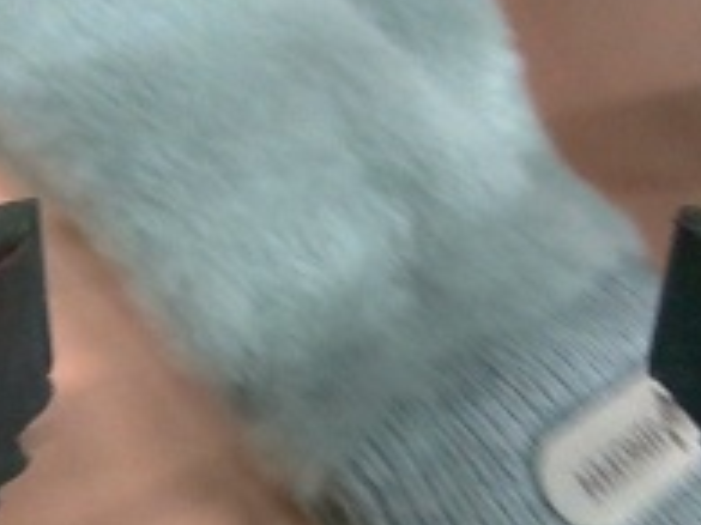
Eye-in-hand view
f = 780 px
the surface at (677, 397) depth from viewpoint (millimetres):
99
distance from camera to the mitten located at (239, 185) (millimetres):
140
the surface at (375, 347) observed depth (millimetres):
142
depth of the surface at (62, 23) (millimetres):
141
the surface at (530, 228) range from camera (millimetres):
153
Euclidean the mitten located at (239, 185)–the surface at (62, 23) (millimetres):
46
